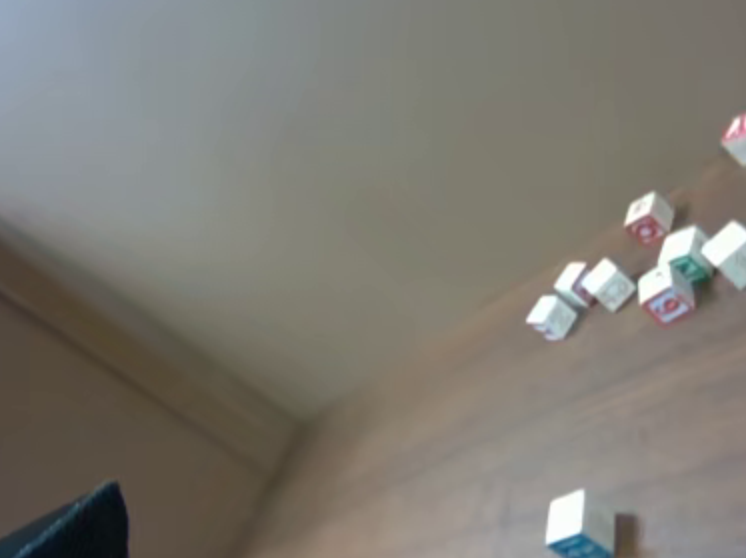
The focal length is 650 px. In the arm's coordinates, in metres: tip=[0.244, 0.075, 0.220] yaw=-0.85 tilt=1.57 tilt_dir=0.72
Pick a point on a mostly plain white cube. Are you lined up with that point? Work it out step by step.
Mostly plain white cube: pixel (737, 253)
Where the gripper would land if it went straight down: below the image
Gap right in the image ≈ 0.069 m
Gap up in the image ≈ 0.340 m
Image right, in the arm's axes = (cos(yaw), sin(yaw)) = (cos(-0.85), sin(-0.85)) = (0.660, -0.751)
Image up, in the arm's axes = (-sin(yaw), cos(yaw)) = (0.751, 0.660)
Move = gap right × image right + gap up × image up = 0.069 × (0.660, -0.751) + 0.340 × (0.751, 0.660) = (0.301, 0.173) m
Goal = tip + move = (0.244, 0.075) + (0.301, 0.173) = (0.545, 0.248) m
Length of the move = √(0.301² + 0.173²) = 0.347 m
Lined up (within 0.02 m)? 0.347 ≥ 0.02, so no
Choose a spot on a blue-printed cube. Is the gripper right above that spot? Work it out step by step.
Blue-printed cube: pixel (577, 539)
Where the gripper would land if it went straight down: below the image
Gap right in the image ≈ -0.110 m
Gap up in the image ≈ 0.217 m
Image right, in the arm's axes = (cos(yaw), sin(yaw)) = (cos(-0.85), sin(-0.85)) = (0.660, -0.751)
Image up, in the arm's axes = (-sin(yaw), cos(yaw)) = (0.751, 0.660)
Move = gap right × image right + gap up × image up = -0.110 × (0.660, -0.751) + 0.217 × (0.751, 0.660) = (0.090, 0.226) m
Goal = tip + move = (0.244, 0.075) + (0.090, 0.226) = (0.334, 0.301) m
Length of the move = √(0.090² + 0.226²) = 0.243 m
Lined up (within 0.02 m)? 0.243 ≥ 0.02, so no
